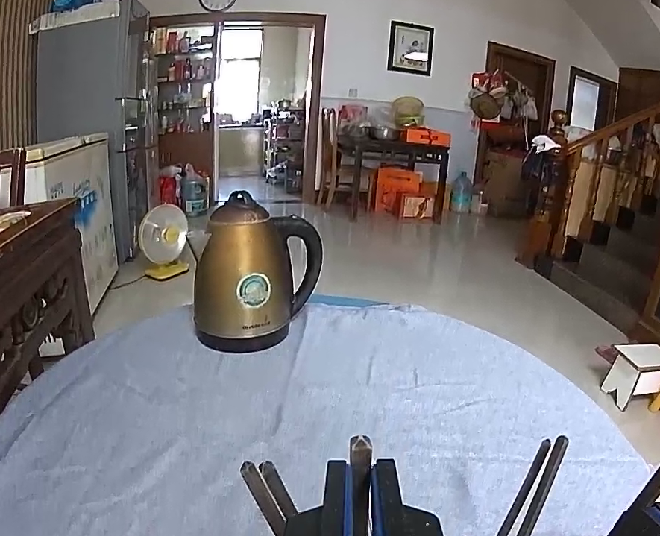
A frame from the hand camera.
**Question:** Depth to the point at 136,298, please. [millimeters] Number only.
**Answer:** 2340

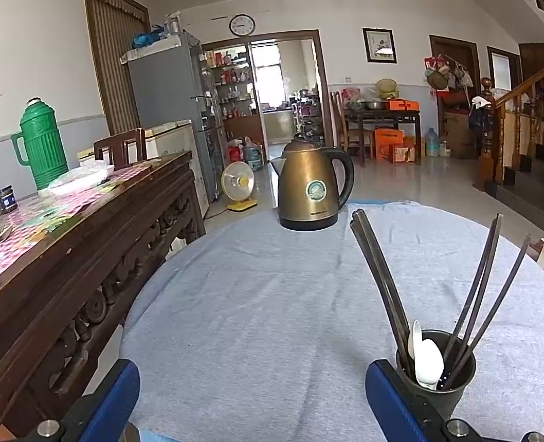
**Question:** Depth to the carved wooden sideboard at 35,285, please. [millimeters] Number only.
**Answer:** 320

